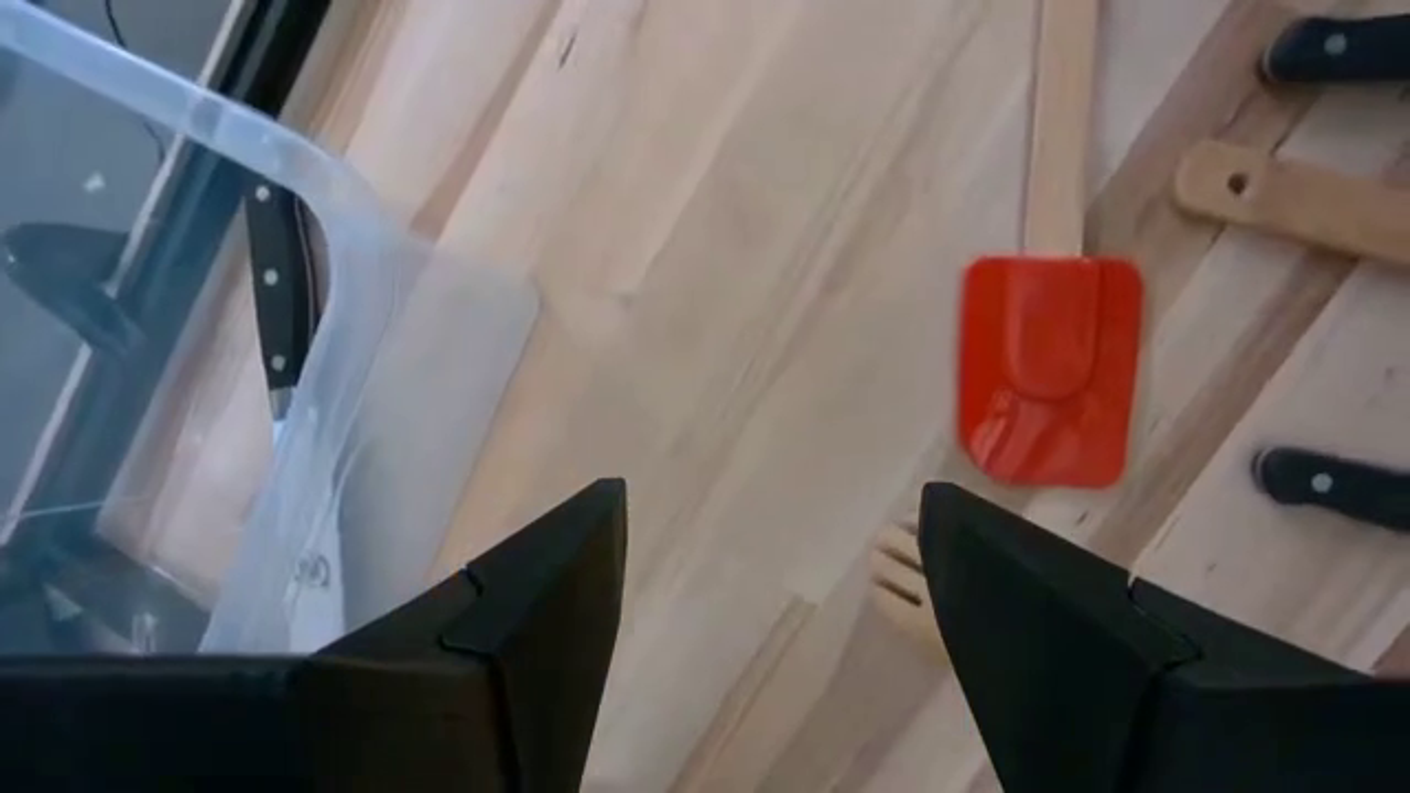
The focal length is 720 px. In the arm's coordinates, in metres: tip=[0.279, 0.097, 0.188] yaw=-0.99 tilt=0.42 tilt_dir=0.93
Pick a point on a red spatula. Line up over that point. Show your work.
Red spatula: at (1056, 362)
Going straight down, the gripper lands at: (804, 468)
Offset right in the image: about 0.095 m
Offset up in the image: about 0.041 m
Image right, in the arm's axes = (cos(yaw), sin(yaw)) = (cos(-0.99), sin(-0.99)) = (0.549, -0.836)
Image up, in the arm's axes = (-sin(yaw), cos(yaw)) = (0.836, 0.549)
Move = offset right * image right + offset up * image up = 0.095 * (0.549, -0.836) + 0.041 * (0.836, 0.549) = (0.086, -0.057) m
New position = tip + move = (0.279, 0.097) + (0.086, -0.057) = (0.365, 0.040) m
Distance to move = sqrt(0.086^2 + (-0.057)^2) = 0.103 m
Lined up to begin with (within 0.02 m)? 0.103 >= 0.02, so no
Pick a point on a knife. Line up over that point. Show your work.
Knife: at (274, 263)
Going straight down, the gripper lands at: (804, 468)
Offset right in the image: about -0.227 m
Offset up in the image: about 0.090 m
Image right, in the arm's axes = (cos(yaw), sin(yaw)) = (cos(-0.99), sin(-0.99)) = (0.549, -0.836)
Image up, in the arm's axes = (-sin(yaw), cos(yaw)) = (0.836, 0.549)
Move = offset right * image right + offset up * image up = -0.227 * (0.549, -0.836) + 0.090 * (0.836, 0.549) = (-0.049, 0.239) m
New position = tip + move = (0.279, 0.097) + (-0.049, 0.239) = (0.230, 0.336) m
Distance to move = sqrt((-0.049)^2 + 0.239^2) = 0.244 m
Lined up to begin with (within 0.02 m)? 0.244 >= 0.02, so no
